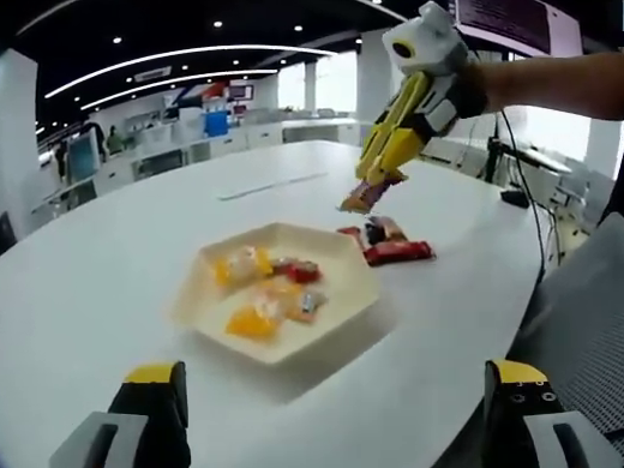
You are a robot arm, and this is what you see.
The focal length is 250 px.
Depth ordering question: point column 408, row 67 in front of point column 283, row 249 relative to the camera? Answer yes or no.
Answer:
yes
Depth ordering question: point column 445, row 121 in front of point column 292, row 117 relative to the camera? Answer yes or no.
Answer:
yes
Depth ordering question: point column 214, row 144 in front of point column 323, row 187 relative to the camera? Answer yes or no.
Answer:
no
I want to know how far point column 371, row 49 is from the camera. Answer in centimeters. Round it. Don't use digits.
Answer:
three hundred seventy-four centimetres
